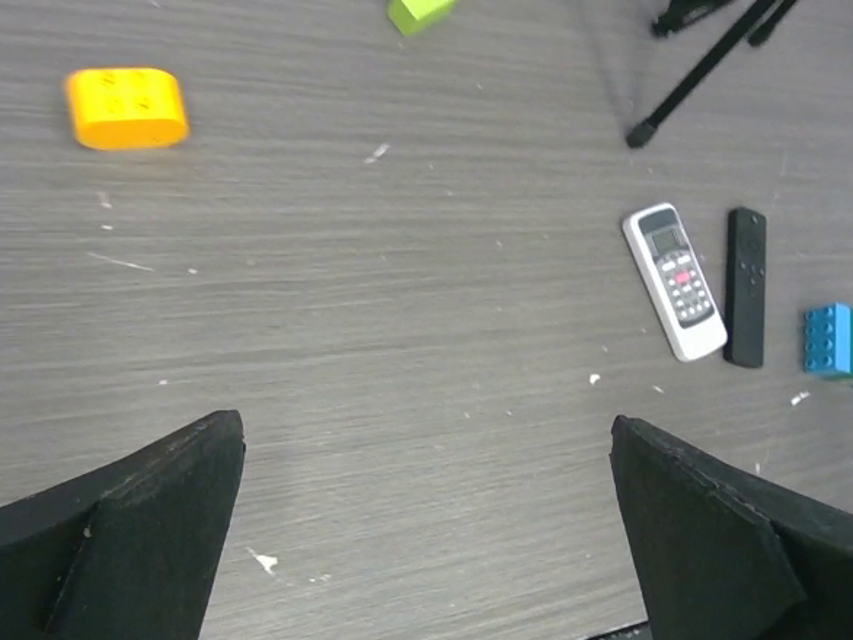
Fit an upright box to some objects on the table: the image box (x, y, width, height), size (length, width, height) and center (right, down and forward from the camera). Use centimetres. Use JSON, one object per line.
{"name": "yellow block", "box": [66, 67, 123, 83], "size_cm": [6.2, 3.8, 3.9], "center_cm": [-18.3, -12.5, 39.2]}
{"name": "white remote control", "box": [623, 204, 103, 158], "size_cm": [13.4, 5.4, 1.7], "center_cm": [21.1, -3.1, 53.8]}

